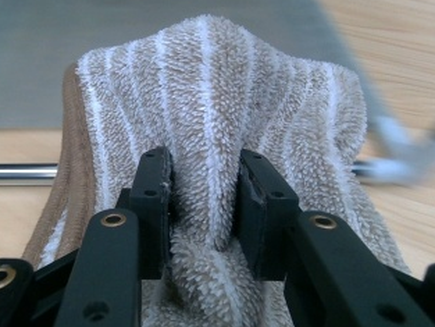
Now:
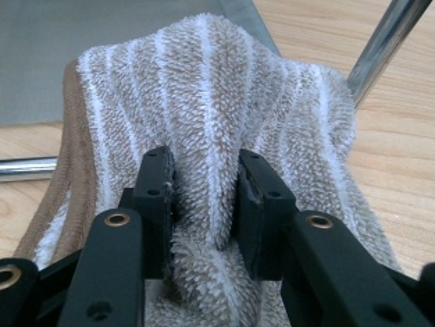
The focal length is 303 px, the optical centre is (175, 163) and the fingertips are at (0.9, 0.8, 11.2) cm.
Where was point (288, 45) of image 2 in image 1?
[365, 60]
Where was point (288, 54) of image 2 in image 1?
[364, 69]
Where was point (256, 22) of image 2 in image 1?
[326, 33]
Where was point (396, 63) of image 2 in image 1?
out of view
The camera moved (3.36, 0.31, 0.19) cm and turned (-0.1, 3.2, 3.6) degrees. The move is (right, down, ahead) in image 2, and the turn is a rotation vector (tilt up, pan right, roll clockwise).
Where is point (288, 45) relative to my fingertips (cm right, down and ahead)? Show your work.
Same point in image 1: (365, 60)
Lens distortion: small
Without the rotation = (365, 60) rotated by (0.1, -3.2, -3.6) degrees = (336, 52)
Disparity in x = 336 - 288 = 48 px
Pixels from centre = 336 - 175 = 161 px
Depth = (focal length * move right - pixels from centre * move ahead) / disparity = (303 * 3.36 - 161 * 0.19) / 48 = (1018.08 - 30.59) / 48 = 987.49 / 48 = 20.6 cm
Right of the camera = (x - centre x) * depth / focal length = (288 - 175) * 20.6 / 303 = 7.7 cm
Down from the camera = (y - centre y) * depth / focal length = (45 - 163) * 20.6 / 303 = -8.0 cm
Offset = (right, down, depth) - fingertips = (7.7, -8.0, 20.6) - (0.9, 0.8, 11.2) = (6.8, -8.8, 9.4) cm
Is that point where the fingertips would close? no
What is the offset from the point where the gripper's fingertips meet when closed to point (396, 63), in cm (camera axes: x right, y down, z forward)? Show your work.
Same point in image 1: out of view, so can't triangulate
Depth ~ 19.9 cm
Right of the camera ~ 14.7 cm
Down from the camera ~ -6.7 cm
Offset = (right, down, depth) - fingertips = (14.7, -6.7, 19.9) - (0.9, 0.8, 11.2) = (13.8, -7.5, 8.7) cm
Is that point where the fingertips would close? no
